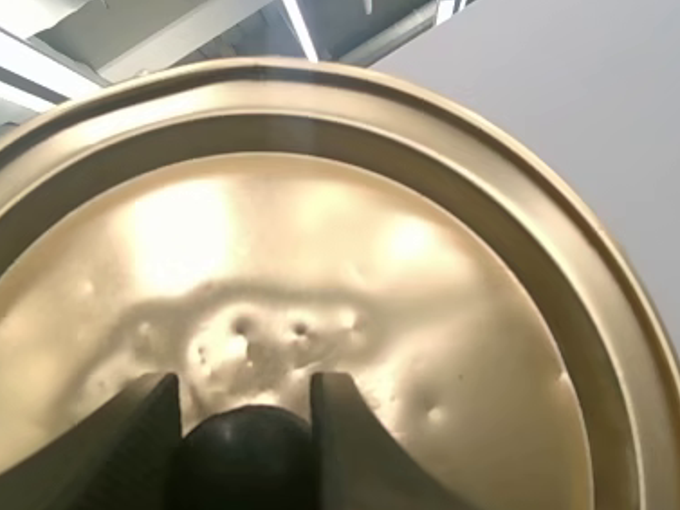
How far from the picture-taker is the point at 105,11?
120.11 inches

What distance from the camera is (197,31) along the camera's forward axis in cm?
352.6

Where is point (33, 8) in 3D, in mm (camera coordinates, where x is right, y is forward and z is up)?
(-1188, 2637, 958)

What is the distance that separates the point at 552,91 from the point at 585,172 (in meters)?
0.075

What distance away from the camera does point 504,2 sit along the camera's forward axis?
57.1cm

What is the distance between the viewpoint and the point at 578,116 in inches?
20.10

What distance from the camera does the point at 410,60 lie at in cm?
57.8

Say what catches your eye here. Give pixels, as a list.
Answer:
- gold lid (275,233)

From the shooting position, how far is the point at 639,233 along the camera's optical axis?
0.458m

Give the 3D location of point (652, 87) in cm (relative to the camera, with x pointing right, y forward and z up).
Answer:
(22.4, 50.3, 12.1)

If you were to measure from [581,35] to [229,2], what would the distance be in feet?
10.337

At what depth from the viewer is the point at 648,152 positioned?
482mm

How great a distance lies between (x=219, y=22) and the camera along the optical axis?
11.550ft
